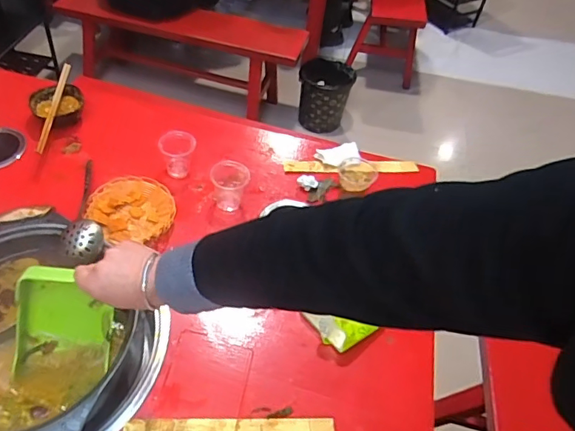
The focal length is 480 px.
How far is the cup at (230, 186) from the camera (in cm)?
87.4
